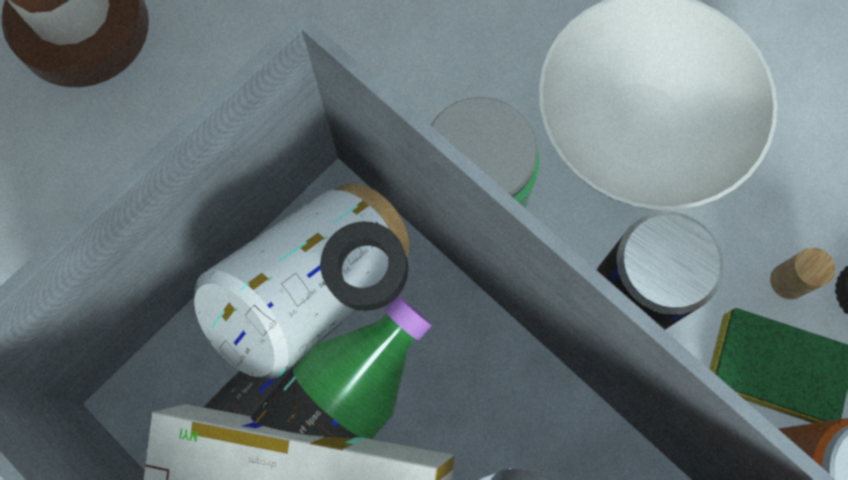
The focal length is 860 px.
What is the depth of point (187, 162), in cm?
52.8
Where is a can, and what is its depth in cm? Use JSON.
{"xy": [665, 266], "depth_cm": 59.2}
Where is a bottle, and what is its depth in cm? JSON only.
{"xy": [347, 379], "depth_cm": 52.9}
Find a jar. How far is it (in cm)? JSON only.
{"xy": [287, 285], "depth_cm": 53.7}
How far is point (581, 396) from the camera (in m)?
0.67
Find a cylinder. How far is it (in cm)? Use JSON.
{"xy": [802, 273], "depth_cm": 65.2}
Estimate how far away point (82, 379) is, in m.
0.64
